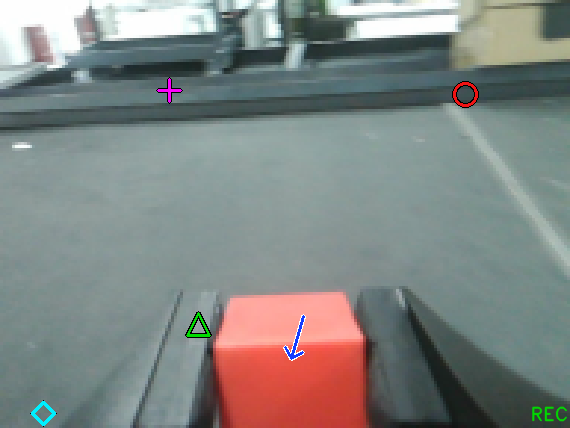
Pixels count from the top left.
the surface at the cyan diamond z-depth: 0.405 meters
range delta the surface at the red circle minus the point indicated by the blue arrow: 0.910 meters
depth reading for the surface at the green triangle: 0.097 meters
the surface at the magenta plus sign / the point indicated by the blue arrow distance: 1.070 meters
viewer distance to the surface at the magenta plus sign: 1.081 meters
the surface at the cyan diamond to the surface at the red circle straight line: 0.974 meters
